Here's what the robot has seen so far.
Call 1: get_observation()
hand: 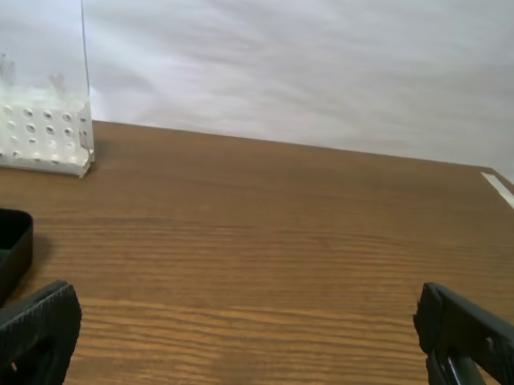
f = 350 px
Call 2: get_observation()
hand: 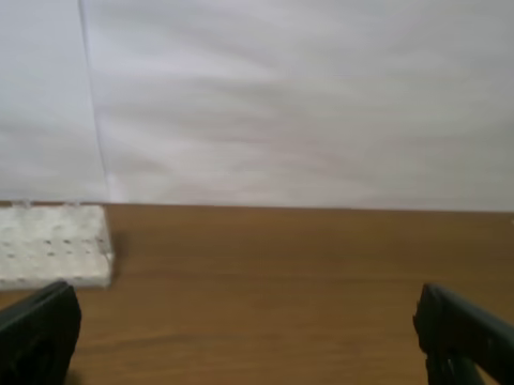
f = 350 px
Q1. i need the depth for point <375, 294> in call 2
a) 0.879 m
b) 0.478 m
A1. b) 0.478 m

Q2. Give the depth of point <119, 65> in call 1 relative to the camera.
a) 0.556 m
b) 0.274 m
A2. a) 0.556 m

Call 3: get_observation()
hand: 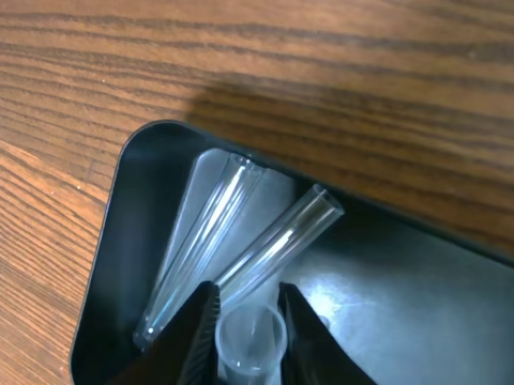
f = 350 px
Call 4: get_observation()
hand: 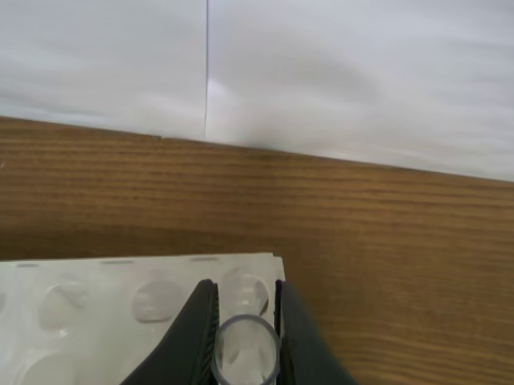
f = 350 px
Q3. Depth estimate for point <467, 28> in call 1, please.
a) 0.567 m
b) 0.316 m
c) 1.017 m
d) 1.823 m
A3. a) 0.567 m

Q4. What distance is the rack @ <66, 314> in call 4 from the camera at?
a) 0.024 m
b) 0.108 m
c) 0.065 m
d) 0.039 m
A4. b) 0.108 m

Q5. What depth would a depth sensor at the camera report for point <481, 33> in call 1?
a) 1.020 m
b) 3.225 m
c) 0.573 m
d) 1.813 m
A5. c) 0.573 m

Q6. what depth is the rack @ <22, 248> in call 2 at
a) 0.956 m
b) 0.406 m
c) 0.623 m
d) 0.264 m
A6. b) 0.406 m

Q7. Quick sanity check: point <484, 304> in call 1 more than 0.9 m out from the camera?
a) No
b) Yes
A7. a) No

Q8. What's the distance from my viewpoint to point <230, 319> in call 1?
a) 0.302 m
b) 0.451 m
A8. a) 0.302 m

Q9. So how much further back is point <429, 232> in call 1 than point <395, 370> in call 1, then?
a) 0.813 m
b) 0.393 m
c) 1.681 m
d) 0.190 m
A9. d) 0.190 m

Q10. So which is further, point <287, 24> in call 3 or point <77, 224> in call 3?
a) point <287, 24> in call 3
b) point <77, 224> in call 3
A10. b) point <77, 224> in call 3

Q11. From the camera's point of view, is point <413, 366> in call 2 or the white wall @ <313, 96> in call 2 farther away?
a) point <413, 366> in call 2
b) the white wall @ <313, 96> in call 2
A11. b) the white wall @ <313, 96> in call 2

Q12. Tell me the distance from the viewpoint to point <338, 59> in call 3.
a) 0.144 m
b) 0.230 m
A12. a) 0.144 m

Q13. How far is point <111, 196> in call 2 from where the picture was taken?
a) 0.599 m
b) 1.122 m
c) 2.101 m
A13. a) 0.599 m

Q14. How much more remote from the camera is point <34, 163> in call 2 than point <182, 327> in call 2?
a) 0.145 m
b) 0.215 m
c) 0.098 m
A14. a) 0.145 m

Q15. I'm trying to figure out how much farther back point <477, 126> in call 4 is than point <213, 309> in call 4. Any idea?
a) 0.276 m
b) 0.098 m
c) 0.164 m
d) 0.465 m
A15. c) 0.164 m

